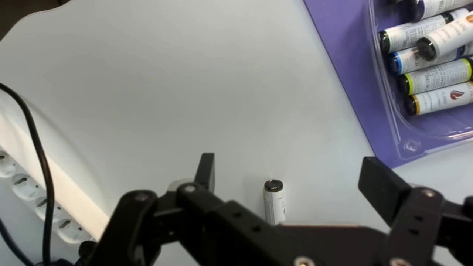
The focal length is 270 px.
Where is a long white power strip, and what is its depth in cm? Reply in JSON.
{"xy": [70, 195], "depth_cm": 37.7}
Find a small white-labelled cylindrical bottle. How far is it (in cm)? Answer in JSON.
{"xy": [274, 205], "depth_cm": 33.3}
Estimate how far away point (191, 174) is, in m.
0.362
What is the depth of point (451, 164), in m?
0.316
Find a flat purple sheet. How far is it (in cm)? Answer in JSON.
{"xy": [364, 85], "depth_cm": 30.2}
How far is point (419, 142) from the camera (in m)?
0.313
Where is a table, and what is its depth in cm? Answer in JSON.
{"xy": [207, 92], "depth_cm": 32.8}
